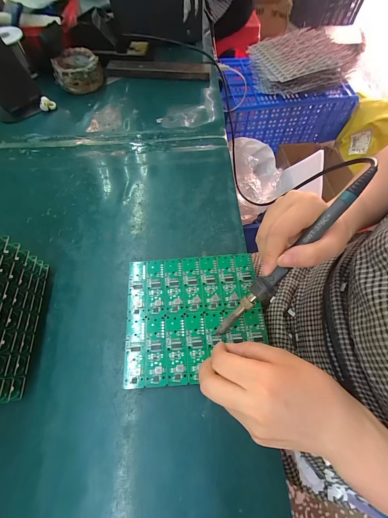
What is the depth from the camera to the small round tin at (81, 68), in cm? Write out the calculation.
Edge pixels: (53, 71), (103, 71)
True size across the line of sight: about 9.8 cm
Size in pixels = 103 - 53 = 50 px
Focal length: about 230 px
Distance = focal length * true size / size in pixels = 230 * 9.8 / 50 = 45.1 cm
